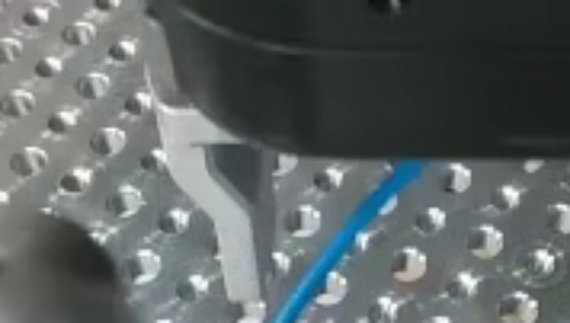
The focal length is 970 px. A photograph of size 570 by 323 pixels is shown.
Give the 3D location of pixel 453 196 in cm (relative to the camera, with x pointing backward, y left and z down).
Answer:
(-24.1, -4.2, 0.9)

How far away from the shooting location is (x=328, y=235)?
236 millimetres

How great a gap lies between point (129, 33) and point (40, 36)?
2.5 centimetres

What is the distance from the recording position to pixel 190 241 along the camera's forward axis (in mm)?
237

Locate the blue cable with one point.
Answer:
(296,308)

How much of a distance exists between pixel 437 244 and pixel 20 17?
0.14 meters

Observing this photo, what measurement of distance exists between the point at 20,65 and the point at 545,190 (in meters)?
0.14

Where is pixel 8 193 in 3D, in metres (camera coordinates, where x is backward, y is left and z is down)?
(-0.249, 0.069, 0.008)

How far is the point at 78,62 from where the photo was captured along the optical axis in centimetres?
27.5

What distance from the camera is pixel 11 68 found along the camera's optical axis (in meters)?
0.28

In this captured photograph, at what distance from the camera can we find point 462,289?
22.9cm

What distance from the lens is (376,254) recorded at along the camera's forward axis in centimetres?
23.3

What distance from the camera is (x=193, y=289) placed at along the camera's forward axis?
0.757ft

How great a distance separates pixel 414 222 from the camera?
0.780 feet

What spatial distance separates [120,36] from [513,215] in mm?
121
